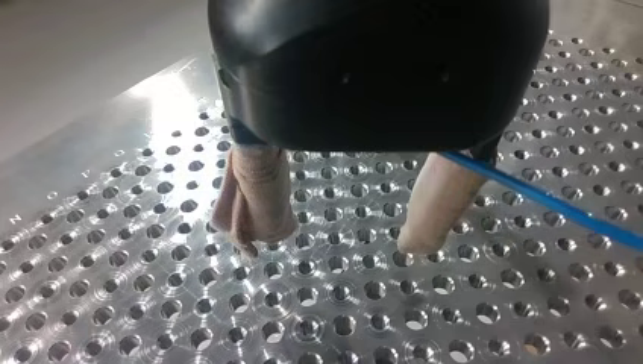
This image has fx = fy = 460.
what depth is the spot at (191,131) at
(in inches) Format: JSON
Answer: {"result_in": 10.6}
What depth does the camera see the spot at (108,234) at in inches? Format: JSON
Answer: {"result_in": 8.7}
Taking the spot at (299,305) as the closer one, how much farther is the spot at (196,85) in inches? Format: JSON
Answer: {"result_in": 4.3}
